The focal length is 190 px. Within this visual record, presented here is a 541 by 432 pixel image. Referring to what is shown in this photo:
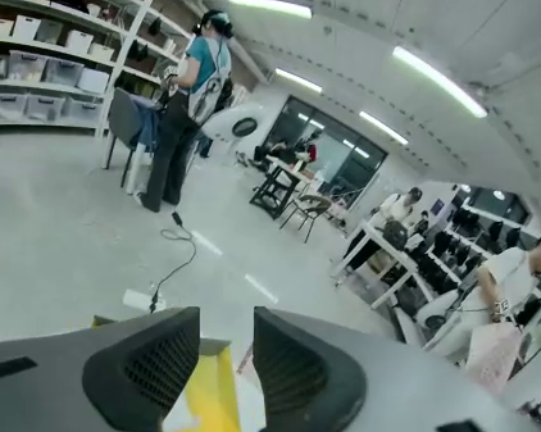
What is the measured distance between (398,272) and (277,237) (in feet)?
7.94

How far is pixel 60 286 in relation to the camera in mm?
571

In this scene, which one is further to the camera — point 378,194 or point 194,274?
point 378,194

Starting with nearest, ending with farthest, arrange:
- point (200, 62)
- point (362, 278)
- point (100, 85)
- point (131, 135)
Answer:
1. point (200, 62)
2. point (131, 135)
3. point (100, 85)
4. point (362, 278)

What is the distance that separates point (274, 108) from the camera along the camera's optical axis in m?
5.51

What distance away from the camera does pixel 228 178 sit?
11.258 feet

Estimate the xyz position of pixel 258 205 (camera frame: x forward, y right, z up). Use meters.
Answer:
(3.078, -0.189, 0.162)

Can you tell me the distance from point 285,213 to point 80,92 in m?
3.53

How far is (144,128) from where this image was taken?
3.897ft

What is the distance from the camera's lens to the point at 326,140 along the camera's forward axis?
17.930 feet

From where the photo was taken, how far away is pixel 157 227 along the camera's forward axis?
1.35 meters

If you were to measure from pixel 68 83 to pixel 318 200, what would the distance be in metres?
3.64

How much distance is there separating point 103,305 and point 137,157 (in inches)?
45.37

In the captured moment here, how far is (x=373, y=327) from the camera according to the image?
203.9cm

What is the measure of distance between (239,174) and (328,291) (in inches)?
113.67

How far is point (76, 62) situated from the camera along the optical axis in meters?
1.18

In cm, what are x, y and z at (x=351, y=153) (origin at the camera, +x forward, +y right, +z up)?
(539.3, 236.6, 176.1)

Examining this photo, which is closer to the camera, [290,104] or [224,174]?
[224,174]

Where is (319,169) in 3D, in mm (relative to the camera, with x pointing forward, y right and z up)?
(5720, 1479, 1348)

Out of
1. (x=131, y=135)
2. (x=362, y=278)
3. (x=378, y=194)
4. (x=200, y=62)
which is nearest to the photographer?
(x=200, y=62)

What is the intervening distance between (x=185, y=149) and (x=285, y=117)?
4.90 m

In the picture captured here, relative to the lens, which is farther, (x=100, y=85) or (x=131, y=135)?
(x=100, y=85)

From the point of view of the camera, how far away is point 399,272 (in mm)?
3207
